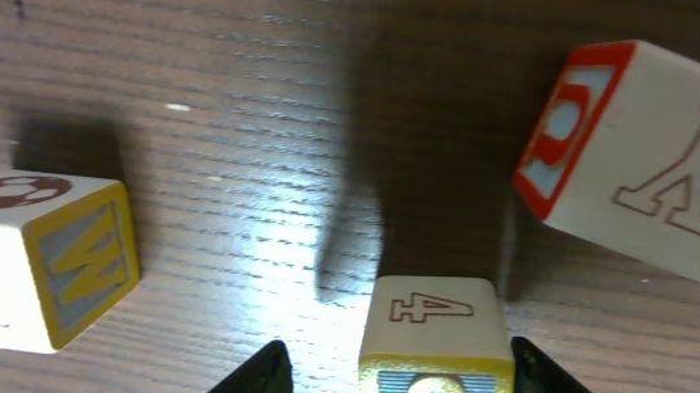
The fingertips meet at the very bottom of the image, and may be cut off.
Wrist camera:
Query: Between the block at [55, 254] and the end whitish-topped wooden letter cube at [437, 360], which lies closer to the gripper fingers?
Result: The end whitish-topped wooden letter cube.
